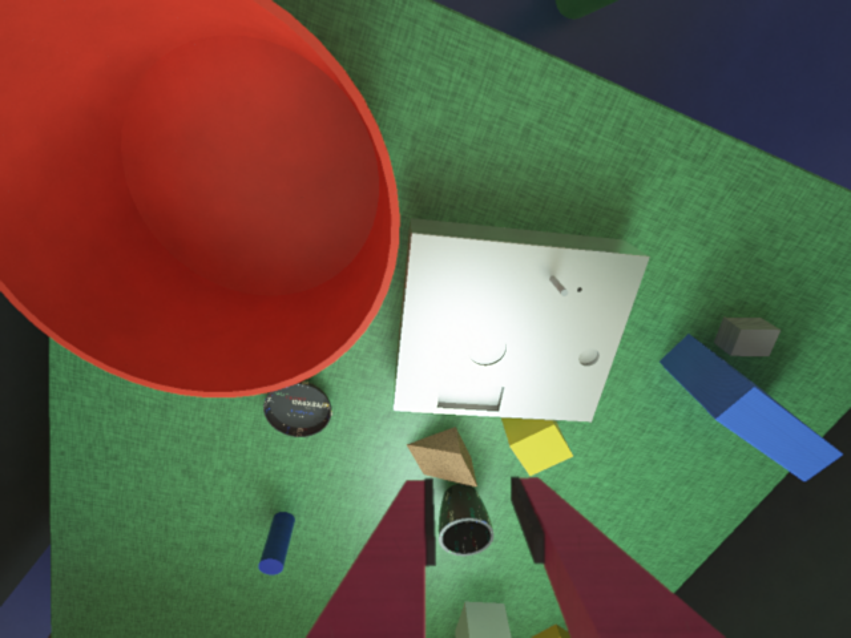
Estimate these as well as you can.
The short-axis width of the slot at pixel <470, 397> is 31 millimetres.
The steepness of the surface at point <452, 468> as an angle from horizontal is 35 degrees.
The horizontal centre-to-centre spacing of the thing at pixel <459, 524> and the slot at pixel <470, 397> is 186 millimetres.
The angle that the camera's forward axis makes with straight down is 27 degrees.
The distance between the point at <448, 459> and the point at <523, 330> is 178 millimetres.
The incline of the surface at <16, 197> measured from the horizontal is 86 degrees.
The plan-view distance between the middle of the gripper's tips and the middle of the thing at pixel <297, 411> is 248 millimetres.
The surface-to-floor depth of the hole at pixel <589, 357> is 5 millimetres.
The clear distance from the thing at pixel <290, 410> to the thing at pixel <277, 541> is 133 millimetres.
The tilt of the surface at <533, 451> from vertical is 90 degrees.
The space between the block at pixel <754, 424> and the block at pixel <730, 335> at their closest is 8 millimetres.
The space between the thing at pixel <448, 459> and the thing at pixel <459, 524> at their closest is 25 millimetres.
